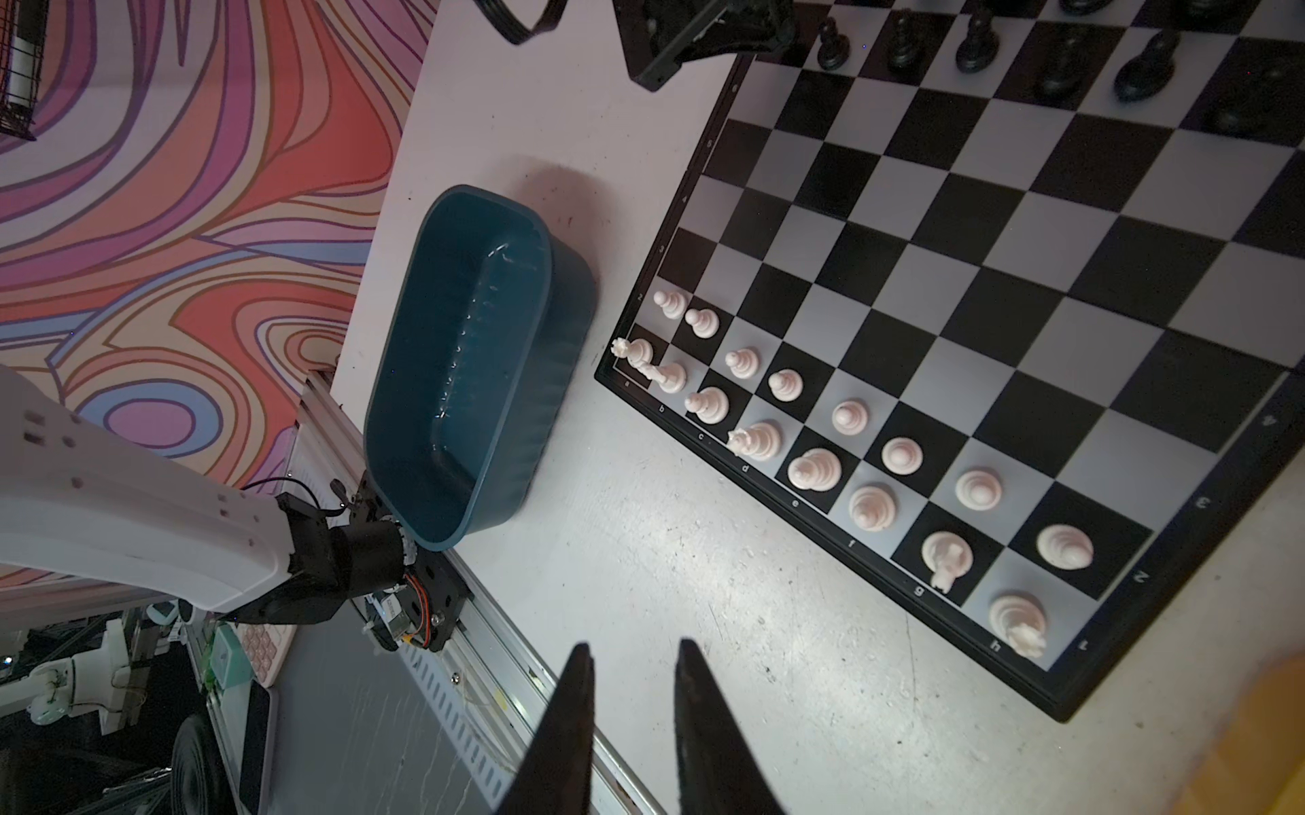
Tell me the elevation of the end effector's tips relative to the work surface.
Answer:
18.9 cm.
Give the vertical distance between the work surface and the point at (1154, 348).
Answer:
1.8 cm.
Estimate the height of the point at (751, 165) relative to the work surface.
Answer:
1.8 cm.
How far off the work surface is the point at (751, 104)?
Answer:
1.8 cm.
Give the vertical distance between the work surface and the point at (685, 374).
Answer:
1.9 cm.
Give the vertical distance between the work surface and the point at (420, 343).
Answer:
3.7 cm.
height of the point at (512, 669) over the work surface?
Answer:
0.0 cm.
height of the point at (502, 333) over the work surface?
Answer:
0.0 cm.
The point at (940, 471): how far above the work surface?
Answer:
1.8 cm.
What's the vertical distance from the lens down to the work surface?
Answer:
27.1 cm.
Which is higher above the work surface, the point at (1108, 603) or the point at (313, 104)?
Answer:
The point at (313, 104).
